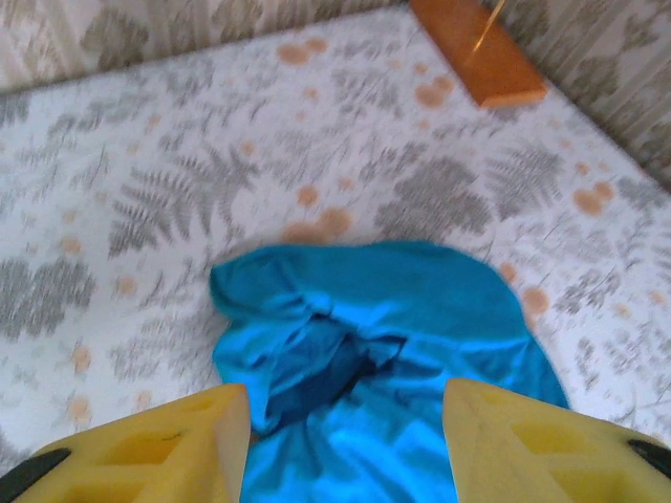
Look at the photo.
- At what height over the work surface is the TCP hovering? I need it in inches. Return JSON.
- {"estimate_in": 9.3}
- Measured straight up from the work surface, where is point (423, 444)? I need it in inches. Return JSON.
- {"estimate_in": 2.4}
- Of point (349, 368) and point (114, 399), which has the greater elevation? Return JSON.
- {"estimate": "point (349, 368)"}
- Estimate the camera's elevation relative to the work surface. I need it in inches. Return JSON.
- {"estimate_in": 13.1}
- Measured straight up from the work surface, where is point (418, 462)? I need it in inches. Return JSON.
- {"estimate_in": 2.3}
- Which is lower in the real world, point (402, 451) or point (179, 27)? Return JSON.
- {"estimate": "point (179, 27)"}
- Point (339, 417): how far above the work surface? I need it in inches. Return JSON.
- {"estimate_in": 2.7}
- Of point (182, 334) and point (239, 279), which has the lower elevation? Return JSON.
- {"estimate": "point (182, 334)"}
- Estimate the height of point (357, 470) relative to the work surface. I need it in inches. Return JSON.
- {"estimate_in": 1.9}
